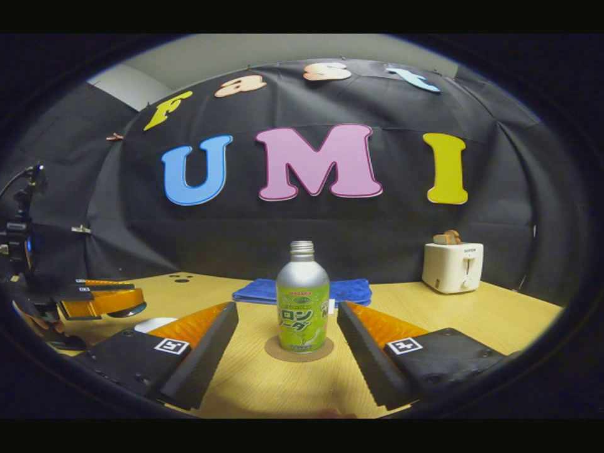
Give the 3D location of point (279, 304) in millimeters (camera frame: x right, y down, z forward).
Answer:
(-29, 116, 241)

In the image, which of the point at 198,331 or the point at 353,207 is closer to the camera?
the point at 198,331

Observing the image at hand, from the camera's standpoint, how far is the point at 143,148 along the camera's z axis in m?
0.635

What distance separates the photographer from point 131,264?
55.9cm

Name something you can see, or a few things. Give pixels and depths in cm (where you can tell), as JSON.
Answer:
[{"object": "white toaster", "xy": [452, 266], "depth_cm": 37.7}, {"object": "white teacup", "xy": [153, 323]}, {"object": "round brown coaster", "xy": [274, 350], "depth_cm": 25.1}]

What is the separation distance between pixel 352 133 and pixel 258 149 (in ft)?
1.001

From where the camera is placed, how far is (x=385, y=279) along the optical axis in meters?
0.596

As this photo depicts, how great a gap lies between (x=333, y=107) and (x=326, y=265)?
59.8 cm

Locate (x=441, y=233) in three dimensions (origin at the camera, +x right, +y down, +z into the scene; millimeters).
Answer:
(450, 20, 528)

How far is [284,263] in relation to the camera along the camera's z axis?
2.102 ft

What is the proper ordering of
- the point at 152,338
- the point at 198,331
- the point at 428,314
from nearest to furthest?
the point at 152,338
the point at 198,331
the point at 428,314

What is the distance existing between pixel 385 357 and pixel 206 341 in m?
0.097

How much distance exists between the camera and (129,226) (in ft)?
2.034

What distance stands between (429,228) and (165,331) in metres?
0.670

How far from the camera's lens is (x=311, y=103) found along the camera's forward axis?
564 mm

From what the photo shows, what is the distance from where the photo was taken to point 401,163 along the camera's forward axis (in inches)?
20.91

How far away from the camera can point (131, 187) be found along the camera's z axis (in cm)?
64.4

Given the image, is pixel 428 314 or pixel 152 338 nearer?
pixel 152 338
